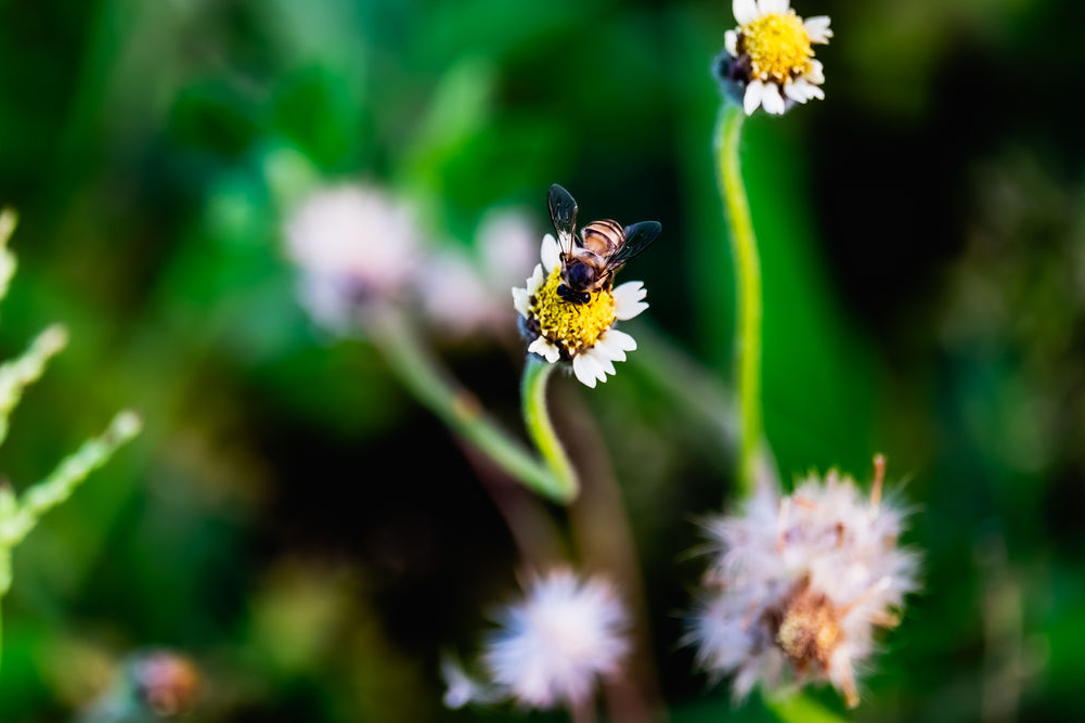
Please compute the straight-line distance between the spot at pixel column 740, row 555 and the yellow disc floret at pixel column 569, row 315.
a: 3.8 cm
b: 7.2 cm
a
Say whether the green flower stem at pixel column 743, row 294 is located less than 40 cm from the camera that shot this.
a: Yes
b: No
a
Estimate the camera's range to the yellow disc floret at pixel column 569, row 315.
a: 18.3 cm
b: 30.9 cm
a
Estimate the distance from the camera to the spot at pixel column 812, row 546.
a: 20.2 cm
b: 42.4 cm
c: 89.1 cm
a
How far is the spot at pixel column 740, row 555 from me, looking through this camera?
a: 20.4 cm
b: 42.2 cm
a
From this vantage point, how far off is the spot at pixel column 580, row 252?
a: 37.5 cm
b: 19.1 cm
b
